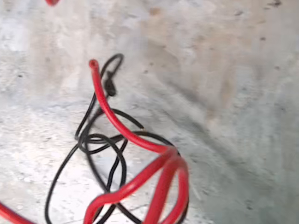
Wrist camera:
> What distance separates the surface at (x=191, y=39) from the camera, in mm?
151 millimeters.
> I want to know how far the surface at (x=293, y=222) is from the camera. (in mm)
Approximately 141 millimeters.
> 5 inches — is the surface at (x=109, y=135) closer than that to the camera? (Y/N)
N
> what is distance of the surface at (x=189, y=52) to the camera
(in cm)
It's about 15.1 centimeters away.
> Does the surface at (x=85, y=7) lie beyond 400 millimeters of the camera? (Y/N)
N
